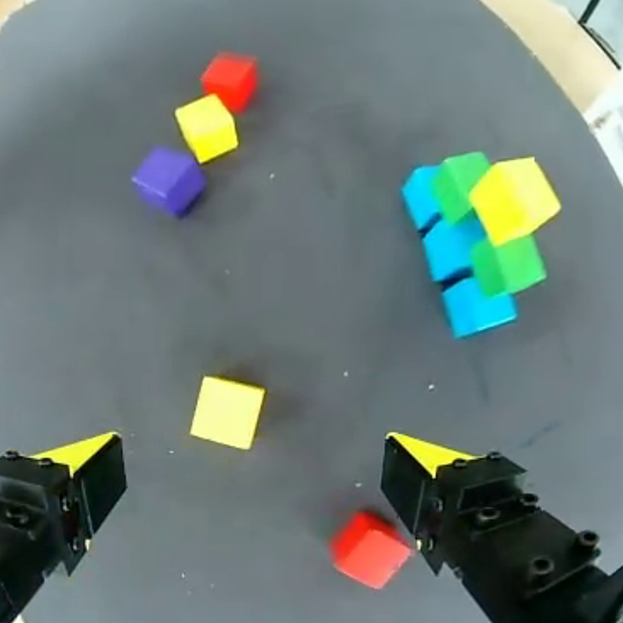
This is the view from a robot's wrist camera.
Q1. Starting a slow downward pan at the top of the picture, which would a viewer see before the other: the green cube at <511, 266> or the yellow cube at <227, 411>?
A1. The green cube.

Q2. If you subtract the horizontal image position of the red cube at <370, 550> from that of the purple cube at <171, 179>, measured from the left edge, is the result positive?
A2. No.

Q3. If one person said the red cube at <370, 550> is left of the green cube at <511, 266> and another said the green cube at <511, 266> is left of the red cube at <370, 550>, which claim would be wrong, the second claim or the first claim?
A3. The second claim.

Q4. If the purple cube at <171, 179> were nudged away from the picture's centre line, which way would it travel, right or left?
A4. Left.

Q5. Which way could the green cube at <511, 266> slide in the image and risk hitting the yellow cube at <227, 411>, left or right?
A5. Left.

